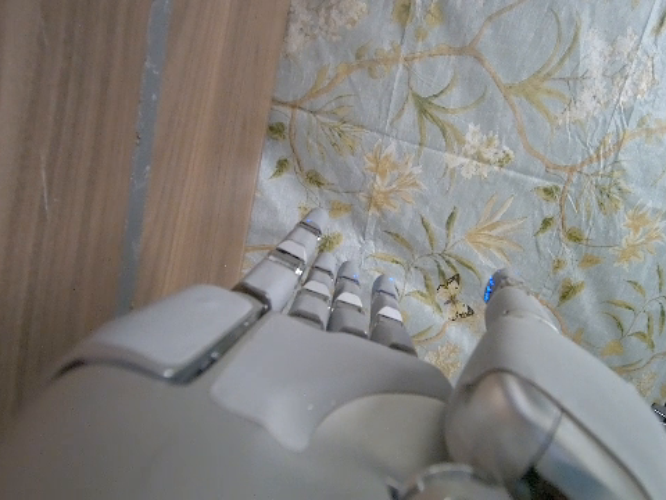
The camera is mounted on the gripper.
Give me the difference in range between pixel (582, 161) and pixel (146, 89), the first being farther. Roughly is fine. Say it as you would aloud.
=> Eight inches.
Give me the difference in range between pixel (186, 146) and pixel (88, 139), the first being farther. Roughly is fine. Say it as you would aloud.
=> Four inches.
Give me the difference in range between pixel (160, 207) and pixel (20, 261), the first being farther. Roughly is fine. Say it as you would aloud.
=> Four inches.
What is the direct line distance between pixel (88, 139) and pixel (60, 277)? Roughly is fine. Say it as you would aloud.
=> Three inches.
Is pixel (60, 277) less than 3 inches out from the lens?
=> No.
